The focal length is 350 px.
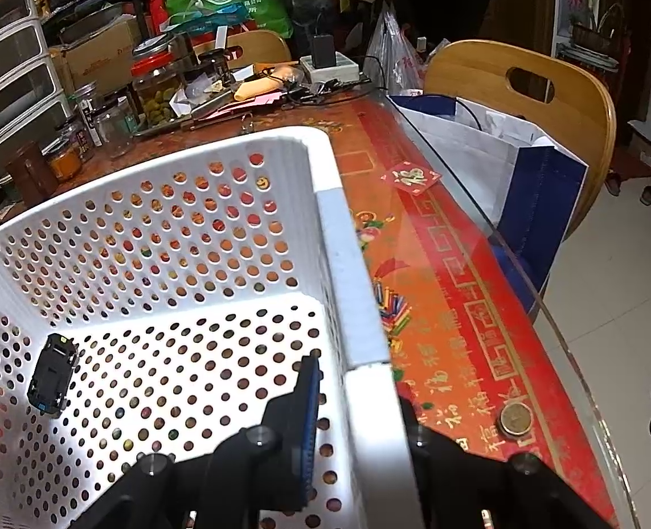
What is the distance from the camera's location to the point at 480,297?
0.877 ft

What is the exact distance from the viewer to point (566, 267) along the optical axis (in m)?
1.26

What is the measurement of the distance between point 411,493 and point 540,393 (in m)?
0.19

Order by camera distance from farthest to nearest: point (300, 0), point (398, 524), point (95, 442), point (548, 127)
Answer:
point (300, 0), point (548, 127), point (95, 442), point (398, 524)

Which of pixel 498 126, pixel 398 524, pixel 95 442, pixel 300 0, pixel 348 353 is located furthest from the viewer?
pixel 300 0

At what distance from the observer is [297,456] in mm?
78

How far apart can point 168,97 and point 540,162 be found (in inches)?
28.00

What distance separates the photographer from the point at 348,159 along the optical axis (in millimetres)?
449

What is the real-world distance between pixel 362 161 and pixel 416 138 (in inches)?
4.02

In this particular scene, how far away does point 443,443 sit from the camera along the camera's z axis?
8.1cm

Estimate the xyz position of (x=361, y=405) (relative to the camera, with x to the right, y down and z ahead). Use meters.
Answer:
(0.009, 0.036, 0.085)

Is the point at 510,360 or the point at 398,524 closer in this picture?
the point at 398,524

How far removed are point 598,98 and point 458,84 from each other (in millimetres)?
347

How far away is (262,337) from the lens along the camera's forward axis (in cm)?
23.6

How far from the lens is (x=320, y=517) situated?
15.5cm

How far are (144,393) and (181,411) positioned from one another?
0.04 metres

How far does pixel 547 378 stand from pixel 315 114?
0.54 metres

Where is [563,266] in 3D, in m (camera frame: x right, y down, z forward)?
(1.033, 0.001, 1.272)

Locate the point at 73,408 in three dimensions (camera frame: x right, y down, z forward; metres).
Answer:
(-0.200, 0.111, 0.204)

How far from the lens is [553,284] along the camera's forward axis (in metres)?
1.21

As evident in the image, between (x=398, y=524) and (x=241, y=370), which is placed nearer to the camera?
(x=398, y=524)

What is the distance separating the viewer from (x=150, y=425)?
0.638 feet

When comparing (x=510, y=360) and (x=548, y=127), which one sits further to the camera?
(x=548, y=127)
